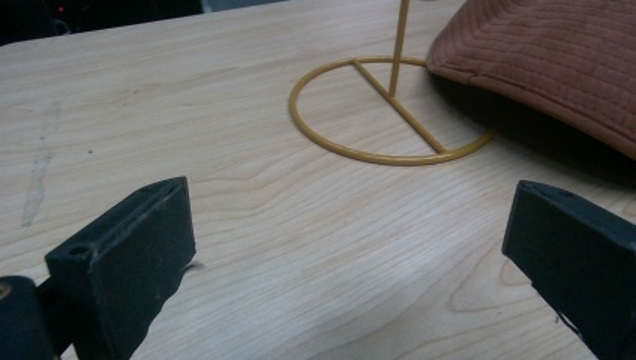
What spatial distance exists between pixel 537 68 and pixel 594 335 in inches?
6.73

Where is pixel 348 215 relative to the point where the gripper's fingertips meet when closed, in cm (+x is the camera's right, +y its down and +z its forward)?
(0.6, 1.1, 5.8)

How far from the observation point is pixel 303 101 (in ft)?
0.86

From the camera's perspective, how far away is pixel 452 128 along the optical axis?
226mm

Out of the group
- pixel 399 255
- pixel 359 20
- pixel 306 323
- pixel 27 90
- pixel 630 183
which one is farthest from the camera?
pixel 359 20

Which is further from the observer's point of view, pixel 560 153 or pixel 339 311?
pixel 560 153

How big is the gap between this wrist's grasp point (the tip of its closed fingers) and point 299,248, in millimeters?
54

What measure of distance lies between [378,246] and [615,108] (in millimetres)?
143

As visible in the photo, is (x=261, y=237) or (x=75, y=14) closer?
(x=261, y=237)

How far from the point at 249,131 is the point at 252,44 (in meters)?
0.17

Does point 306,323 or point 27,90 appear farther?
point 27,90

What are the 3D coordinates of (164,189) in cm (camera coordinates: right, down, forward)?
(-3.8, 0.2, 8.0)

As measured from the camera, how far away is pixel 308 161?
0.674ft

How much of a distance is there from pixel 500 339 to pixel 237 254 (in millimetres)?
116

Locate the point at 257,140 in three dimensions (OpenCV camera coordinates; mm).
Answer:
(-42, -28, 225)

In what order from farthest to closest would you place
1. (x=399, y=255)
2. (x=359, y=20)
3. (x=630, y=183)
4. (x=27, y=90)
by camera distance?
1. (x=359, y=20)
2. (x=27, y=90)
3. (x=630, y=183)
4. (x=399, y=255)

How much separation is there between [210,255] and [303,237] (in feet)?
0.15

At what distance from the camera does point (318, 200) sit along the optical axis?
180 millimetres

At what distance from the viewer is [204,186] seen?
0.630 feet

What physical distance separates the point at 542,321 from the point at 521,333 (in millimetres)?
11

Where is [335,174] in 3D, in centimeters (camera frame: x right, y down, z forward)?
(1.0, -0.3, 19.5)

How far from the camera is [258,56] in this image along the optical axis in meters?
0.33

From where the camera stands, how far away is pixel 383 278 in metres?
0.14

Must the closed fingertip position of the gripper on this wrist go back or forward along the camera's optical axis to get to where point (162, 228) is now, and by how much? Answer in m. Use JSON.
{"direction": "back", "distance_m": 0.038}

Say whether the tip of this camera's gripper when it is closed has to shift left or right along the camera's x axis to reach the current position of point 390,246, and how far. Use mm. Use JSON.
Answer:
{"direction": "right", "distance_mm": 25}

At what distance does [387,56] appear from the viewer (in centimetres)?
31.6

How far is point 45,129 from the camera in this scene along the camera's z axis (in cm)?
24.3
